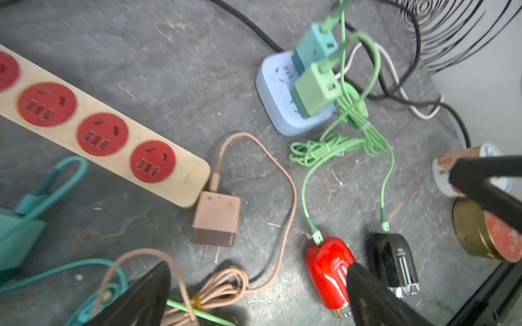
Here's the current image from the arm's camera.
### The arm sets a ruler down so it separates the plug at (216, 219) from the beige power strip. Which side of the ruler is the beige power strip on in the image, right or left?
Left

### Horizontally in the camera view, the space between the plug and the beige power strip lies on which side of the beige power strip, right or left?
Right

